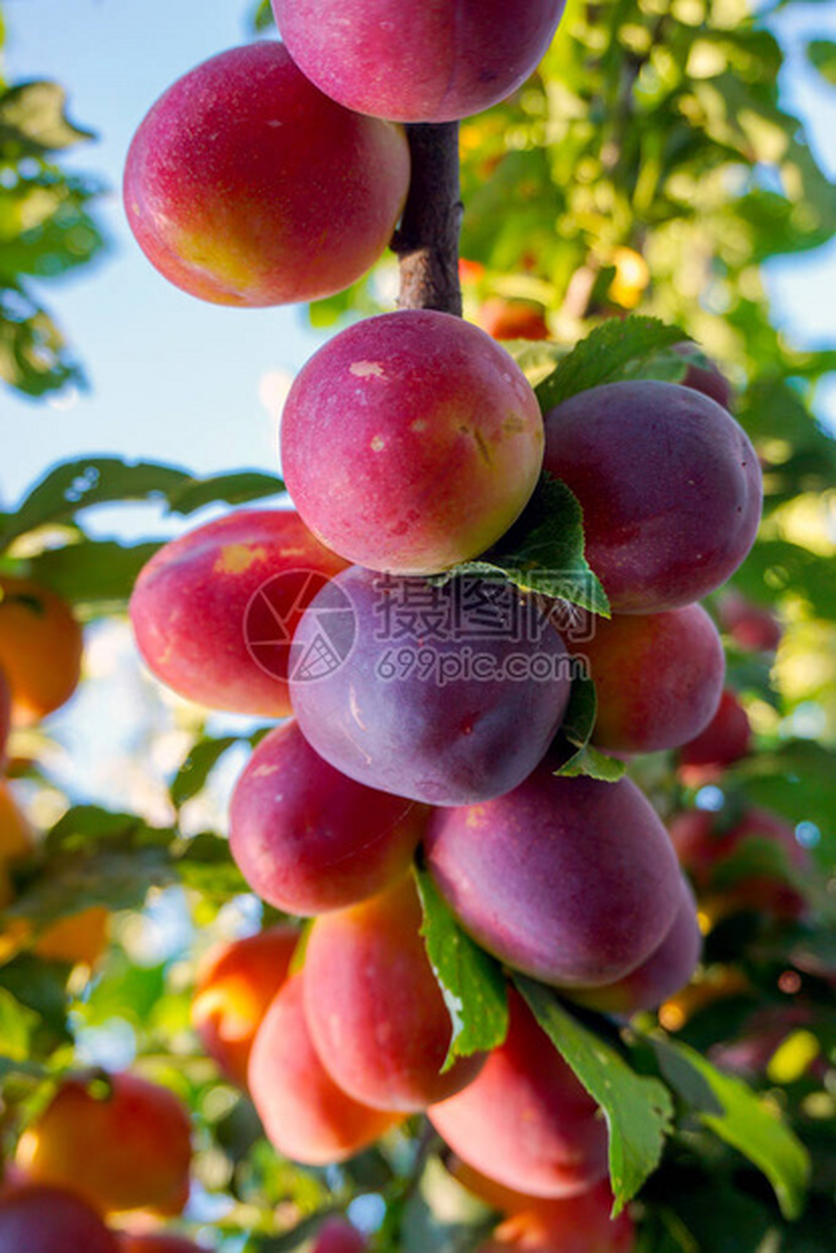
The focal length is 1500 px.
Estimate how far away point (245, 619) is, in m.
0.253
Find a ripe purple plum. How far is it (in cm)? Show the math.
Location: (261, 182)
Endpoints: (128, 158), (402, 207)
Size in the image = √((402 − 128)² + (207 − 158)²) = 278 px
Real size ≈ 4.2 cm
Depth = focal length × real size / size in the image = 1500 × 4.2 / 278 = 22.7 cm
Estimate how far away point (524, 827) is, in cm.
24.2
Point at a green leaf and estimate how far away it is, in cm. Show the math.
Location: (610, 1092)
Endpoints: (521, 975), (655, 1169)
Size in the image = √((655 − 521)² + (1169 − 975)²) = 236 px
Real size ≈ 3.8 cm
Depth = focal length × real size / size in the image = 1500 × 3.8 / 236 = 24.2 cm
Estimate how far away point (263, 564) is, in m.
0.253
